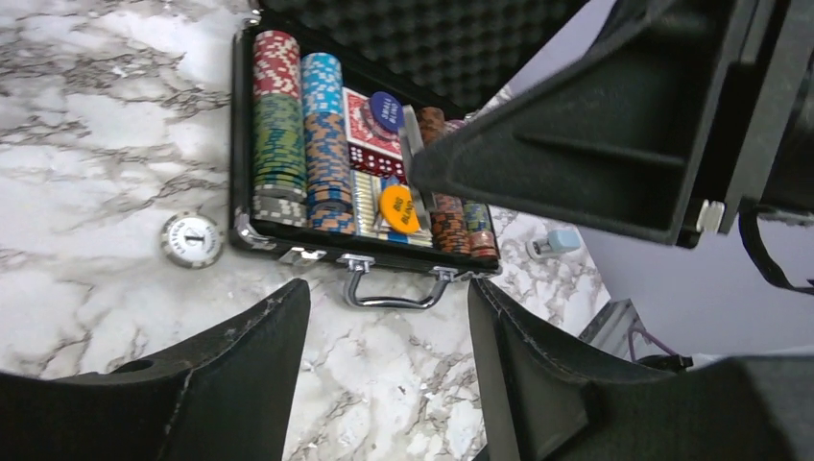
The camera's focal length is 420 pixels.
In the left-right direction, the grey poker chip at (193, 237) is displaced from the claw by 5.5 inches left.
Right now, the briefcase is 12.9 inches from the gripper tips.
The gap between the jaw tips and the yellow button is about 9.3 inches.
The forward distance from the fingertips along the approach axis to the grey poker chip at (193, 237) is 3.9 inches.
